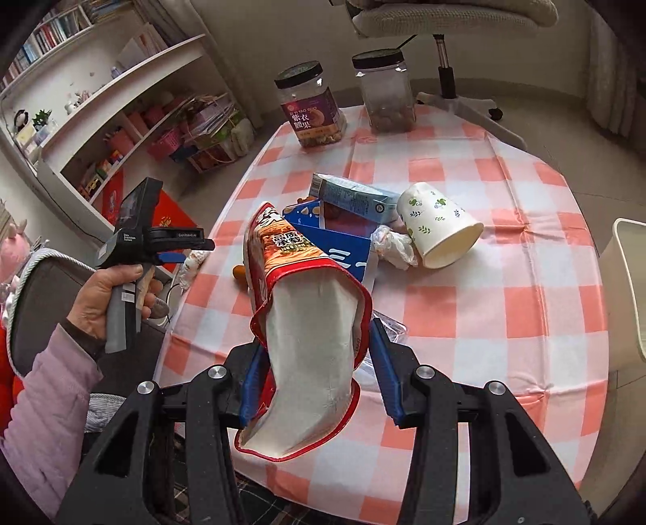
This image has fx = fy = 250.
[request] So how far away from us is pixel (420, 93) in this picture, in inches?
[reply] Looks like 33.1 inches.
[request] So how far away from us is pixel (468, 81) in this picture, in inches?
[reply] Looks like 33.7 inches.
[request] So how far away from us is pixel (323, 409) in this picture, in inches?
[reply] Looks like 3.3 inches.
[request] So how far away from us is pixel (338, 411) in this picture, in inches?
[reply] Looks like 3.4 inches.
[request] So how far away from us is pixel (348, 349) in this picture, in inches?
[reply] Looks like 3.5 inches.
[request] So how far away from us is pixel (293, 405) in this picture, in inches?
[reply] Looks like 3.3 inches.
